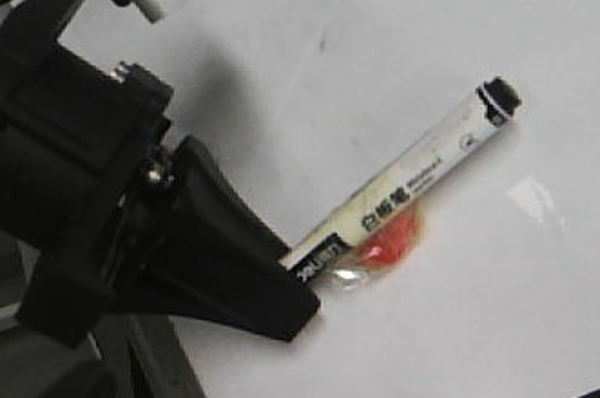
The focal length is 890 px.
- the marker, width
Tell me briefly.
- The physical width of the marker comes out to 1.5 cm.
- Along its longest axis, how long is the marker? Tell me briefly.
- Tip to tip, the marker measures about 10.3 cm.
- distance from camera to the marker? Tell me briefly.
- In camera coordinates, the marker has a depth of 30.7 cm.
